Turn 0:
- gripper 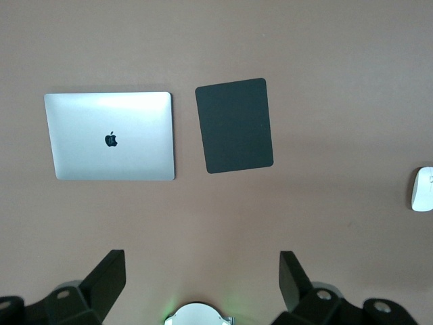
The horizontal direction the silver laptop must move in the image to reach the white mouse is right.
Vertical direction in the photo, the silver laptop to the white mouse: down.
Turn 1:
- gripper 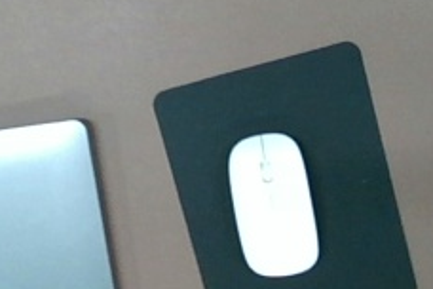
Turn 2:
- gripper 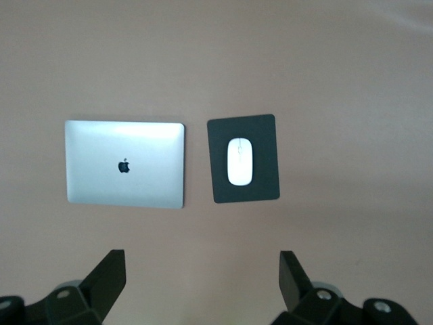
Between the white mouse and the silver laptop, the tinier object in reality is the white mouse.
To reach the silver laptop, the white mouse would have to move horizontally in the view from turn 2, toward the left.
